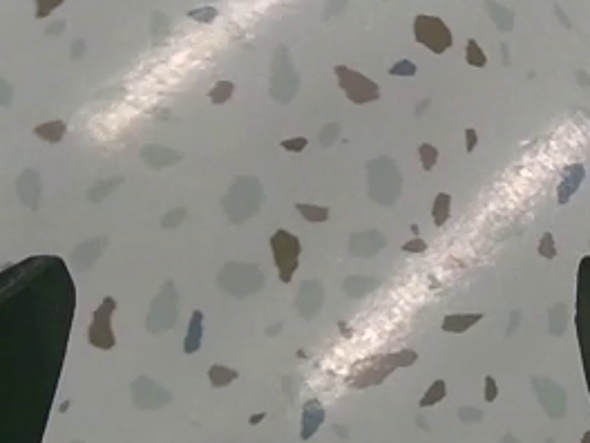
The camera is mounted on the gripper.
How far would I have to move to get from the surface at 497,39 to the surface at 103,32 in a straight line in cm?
approx. 16.4 centimeters
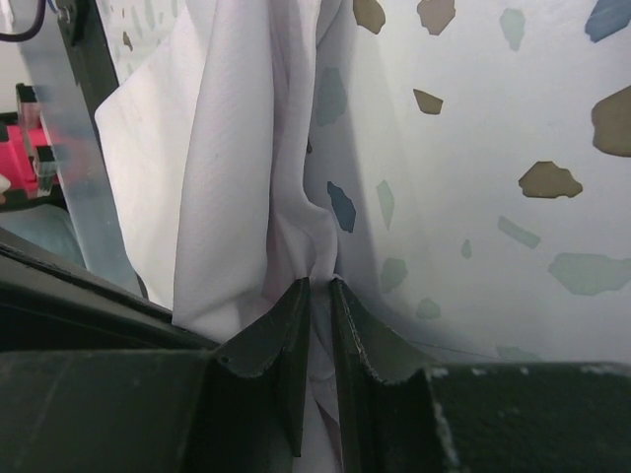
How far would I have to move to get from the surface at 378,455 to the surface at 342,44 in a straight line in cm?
approx. 11.1 centimeters
